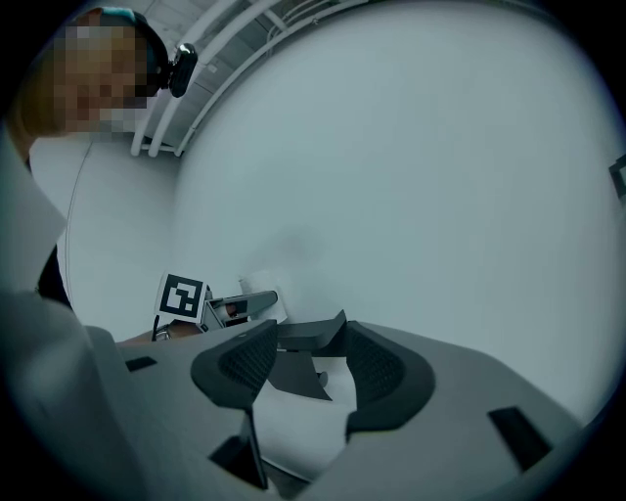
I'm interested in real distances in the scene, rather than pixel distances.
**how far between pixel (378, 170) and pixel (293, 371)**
approximately 38.2 cm

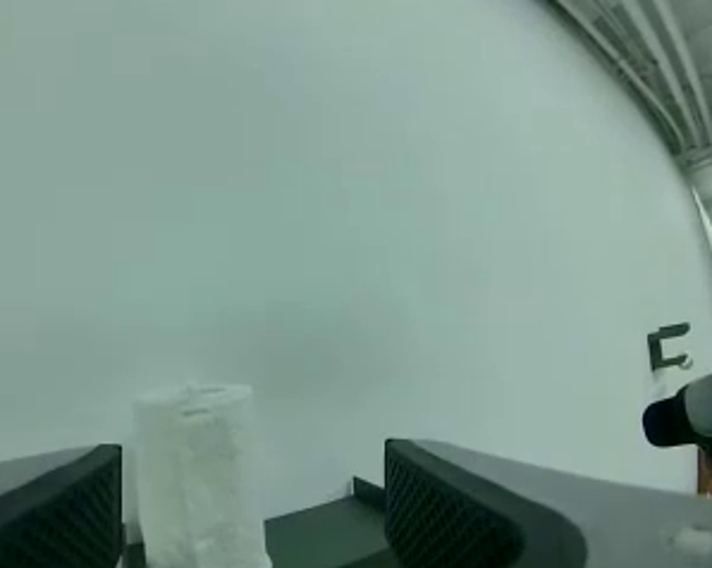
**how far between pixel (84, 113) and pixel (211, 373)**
approximately 23.1 cm

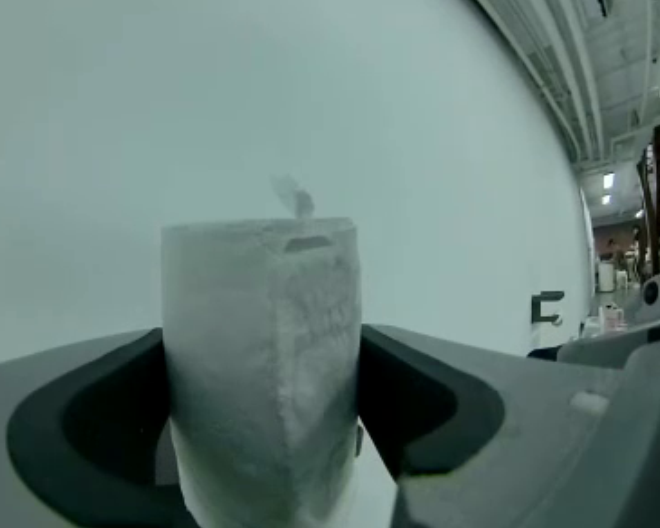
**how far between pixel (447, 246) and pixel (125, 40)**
approximately 58.5 cm

